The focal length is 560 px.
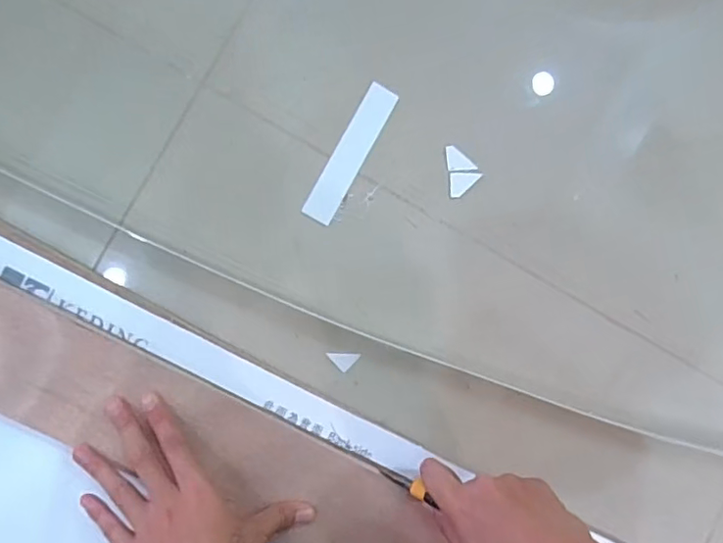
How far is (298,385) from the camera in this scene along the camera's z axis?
1.514 ft

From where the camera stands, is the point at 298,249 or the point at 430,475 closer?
the point at 430,475

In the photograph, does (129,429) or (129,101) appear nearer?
(129,429)

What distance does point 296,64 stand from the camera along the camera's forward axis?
465 millimetres

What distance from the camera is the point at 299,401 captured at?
1.503 ft

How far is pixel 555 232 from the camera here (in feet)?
1.68

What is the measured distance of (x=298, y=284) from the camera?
466mm

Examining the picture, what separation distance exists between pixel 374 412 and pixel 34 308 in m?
0.28

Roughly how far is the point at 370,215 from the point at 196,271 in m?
0.15

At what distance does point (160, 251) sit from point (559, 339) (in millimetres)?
359

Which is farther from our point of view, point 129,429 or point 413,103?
point 413,103

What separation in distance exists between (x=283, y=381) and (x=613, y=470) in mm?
312

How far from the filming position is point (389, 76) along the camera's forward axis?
18.85 inches

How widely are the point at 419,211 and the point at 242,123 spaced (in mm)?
166

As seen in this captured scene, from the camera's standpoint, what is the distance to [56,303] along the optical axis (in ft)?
1.39

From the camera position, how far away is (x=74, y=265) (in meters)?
0.44

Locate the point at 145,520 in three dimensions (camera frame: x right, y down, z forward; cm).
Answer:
(-14.8, 17.1, 38.3)

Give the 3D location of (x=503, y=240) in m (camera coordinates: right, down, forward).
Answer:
(0.126, -0.028, 0.498)

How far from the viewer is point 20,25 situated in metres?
0.44

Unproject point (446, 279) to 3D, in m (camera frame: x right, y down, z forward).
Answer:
(0.074, 0.007, 0.489)

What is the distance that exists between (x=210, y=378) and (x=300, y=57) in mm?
274
